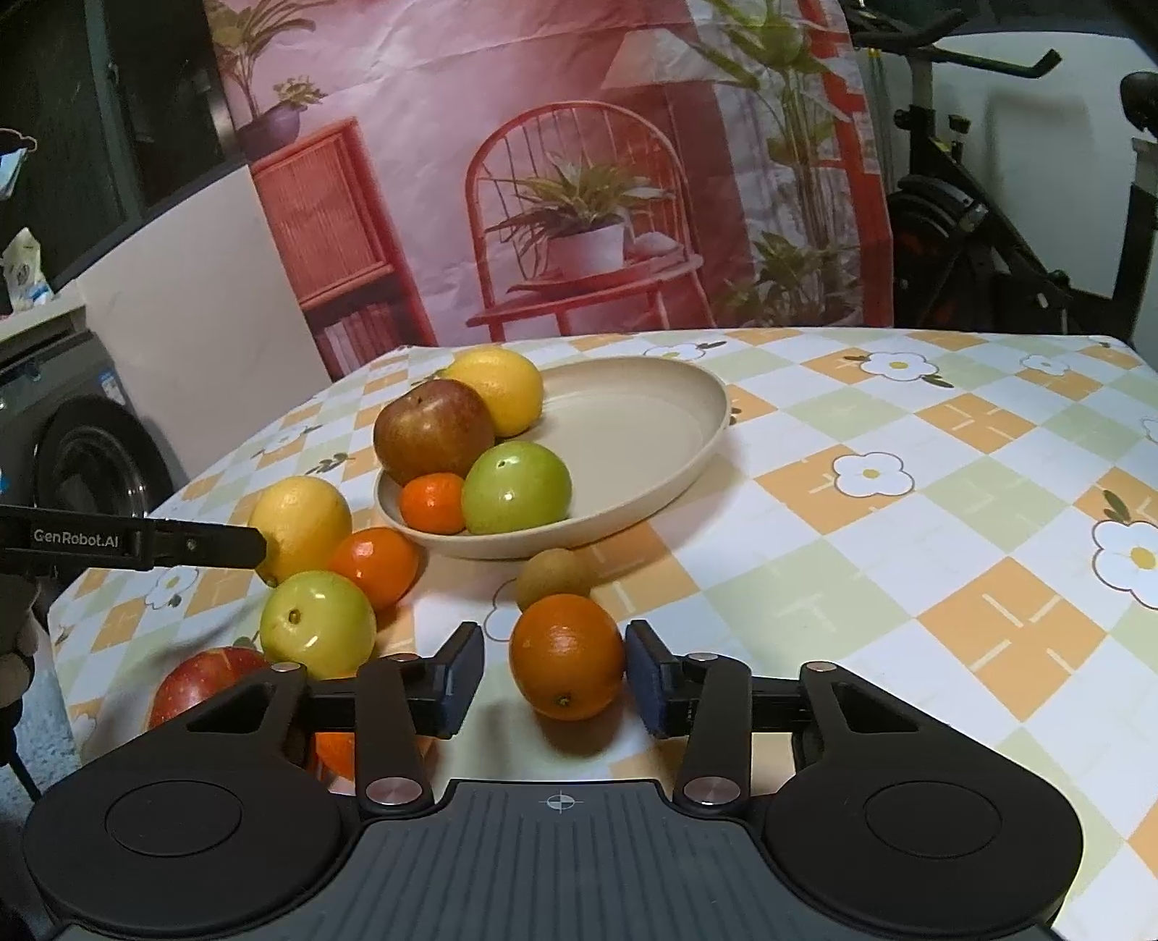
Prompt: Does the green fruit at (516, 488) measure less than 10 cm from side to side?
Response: yep

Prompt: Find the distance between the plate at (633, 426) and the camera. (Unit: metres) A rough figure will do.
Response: 0.31 m

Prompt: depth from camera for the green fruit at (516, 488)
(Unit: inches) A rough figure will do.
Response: 9 in

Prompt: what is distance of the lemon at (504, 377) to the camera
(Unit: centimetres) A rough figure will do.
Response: 32 cm

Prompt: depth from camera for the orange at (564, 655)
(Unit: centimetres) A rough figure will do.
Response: 13 cm

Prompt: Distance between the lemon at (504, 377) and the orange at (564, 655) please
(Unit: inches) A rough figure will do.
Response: 9 in

